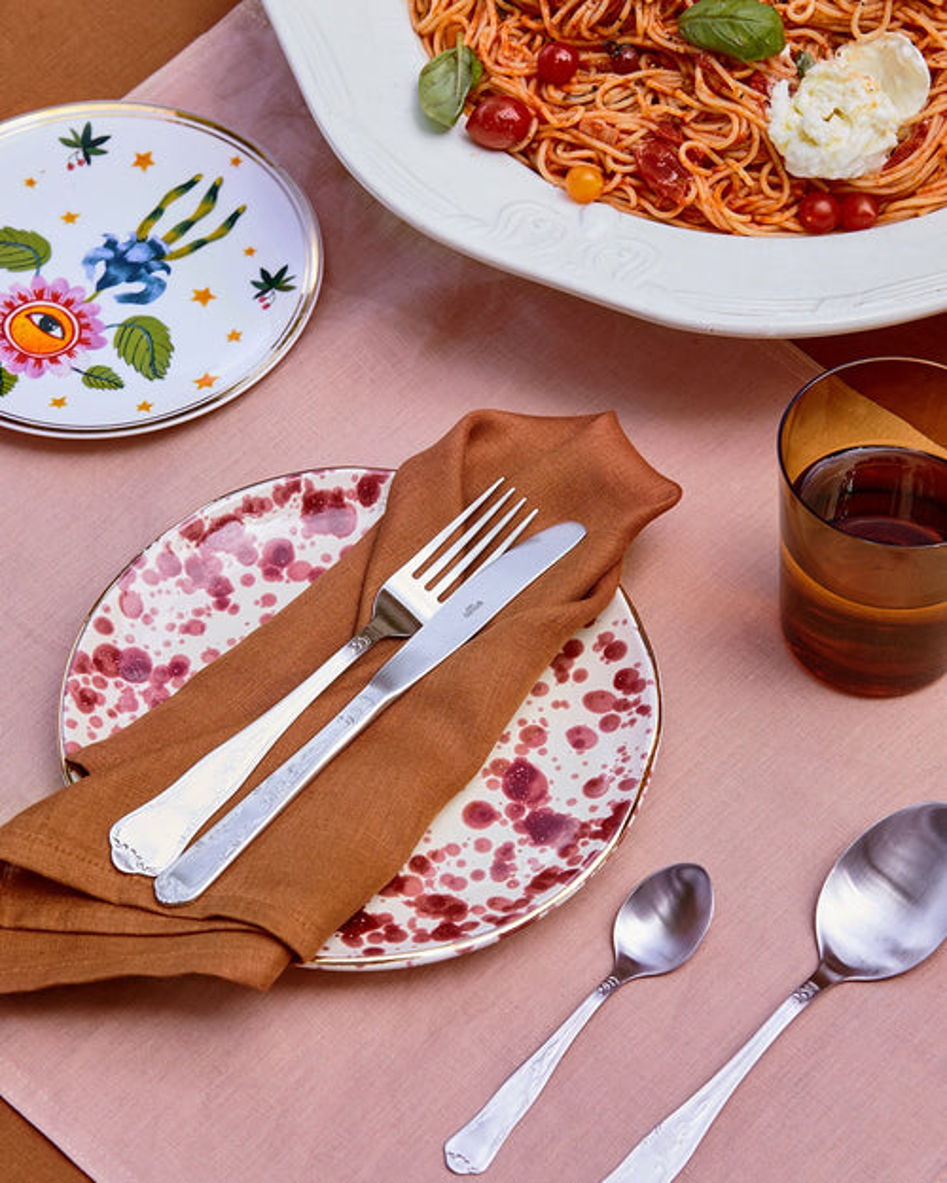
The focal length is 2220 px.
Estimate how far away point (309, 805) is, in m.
0.74
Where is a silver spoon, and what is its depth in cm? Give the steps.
Pixel: (637, 954)
Opposite edges: (455, 1170), (705, 871)
Apparent size = sqrt((705 - 455)**2 + (1170 - 871)**2) = 390 px
Real size ~ 13.0 cm
Distance from the camera = focal length * real size / apparent size = 2220 * 13.0 / 390 = 74.0 cm
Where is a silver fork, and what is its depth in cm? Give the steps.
Pixel: (260, 735)
Opposite edges: (120, 867), (525, 500)
Apparent size = sqrt((525 - 120)**2 + (867 - 500)**2) = 547 px
Real size ~ 18.5 cm
Distance from the camera = focal length * real size / apparent size = 2220 * 18.5 / 547 = 75.1 cm
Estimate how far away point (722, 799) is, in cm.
77.4
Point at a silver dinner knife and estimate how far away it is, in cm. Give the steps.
Pixel: (368, 705)
Opposite edges: (160, 898), (576, 523)
Apparent size = sqrt((576 - 160)**2 + (898 - 523)**2) = 560 px
Real size ~ 19.4 cm
Distance from the camera = focal length * real size / apparent size = 2220 * 19.4 / 560 = 76.9 cm
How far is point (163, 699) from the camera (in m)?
0.79
